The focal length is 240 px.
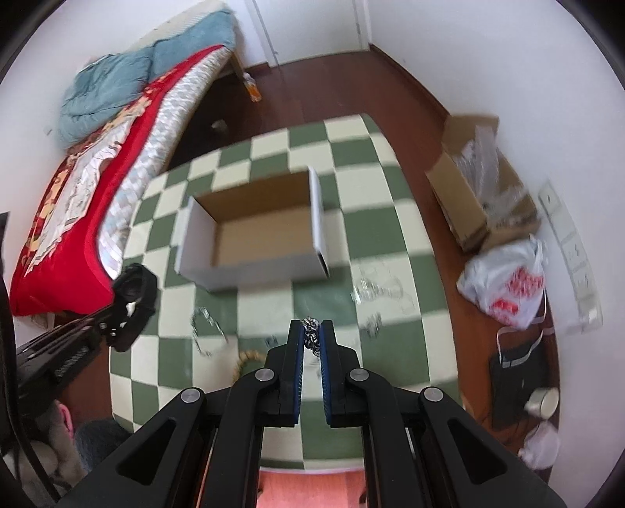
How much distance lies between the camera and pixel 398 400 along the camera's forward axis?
0.209 ft

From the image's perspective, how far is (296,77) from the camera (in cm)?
144.5

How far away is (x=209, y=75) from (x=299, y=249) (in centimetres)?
128.8

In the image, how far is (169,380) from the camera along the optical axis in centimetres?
28.5

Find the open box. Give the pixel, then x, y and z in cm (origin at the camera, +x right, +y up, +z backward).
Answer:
(258, 238), at (-7.6, 3.9, -34.4)

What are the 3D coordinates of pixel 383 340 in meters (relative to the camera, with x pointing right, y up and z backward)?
(0.083, -0.086, -0.257)

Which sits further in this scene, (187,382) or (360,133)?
(360,133)

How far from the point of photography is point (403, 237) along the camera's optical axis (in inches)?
11.81

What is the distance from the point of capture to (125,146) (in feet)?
1.909

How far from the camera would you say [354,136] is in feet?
1.290

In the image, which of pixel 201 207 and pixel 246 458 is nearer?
pixel 246 458

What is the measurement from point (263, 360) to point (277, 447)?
0.376ft

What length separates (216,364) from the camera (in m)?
0.284

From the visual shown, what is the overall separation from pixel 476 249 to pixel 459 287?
14.2cm

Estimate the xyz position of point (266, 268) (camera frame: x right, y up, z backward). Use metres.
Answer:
(-0.049, -0.003, -0.267)

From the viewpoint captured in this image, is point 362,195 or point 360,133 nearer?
point 362,195

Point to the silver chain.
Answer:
[311,337]

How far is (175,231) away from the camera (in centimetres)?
39.4

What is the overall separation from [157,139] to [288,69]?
160.9 cm
